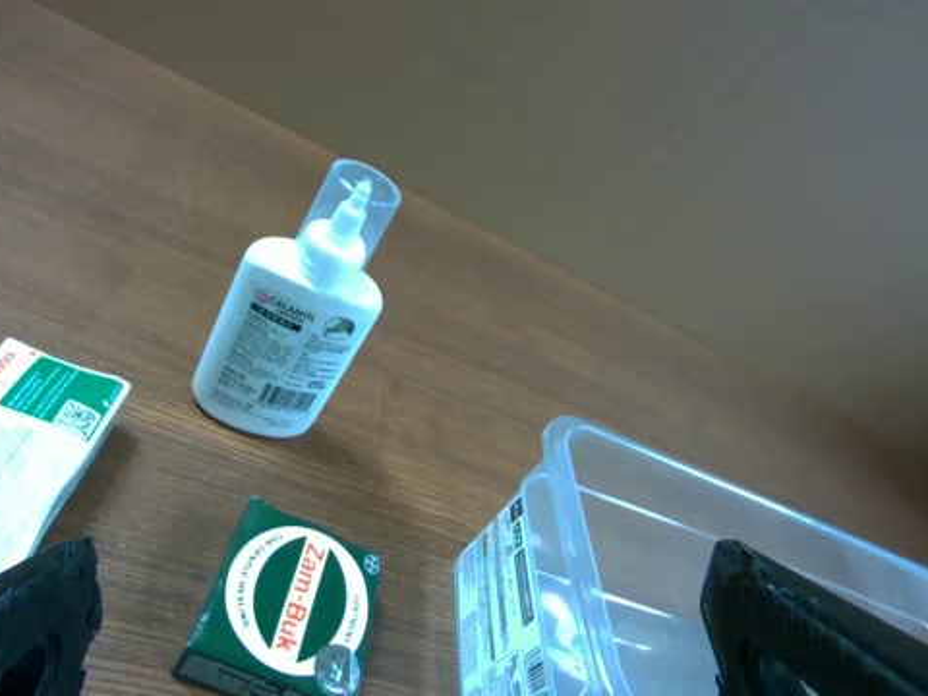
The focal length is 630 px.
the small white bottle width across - 6 centimeters
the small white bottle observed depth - 26 centimeters
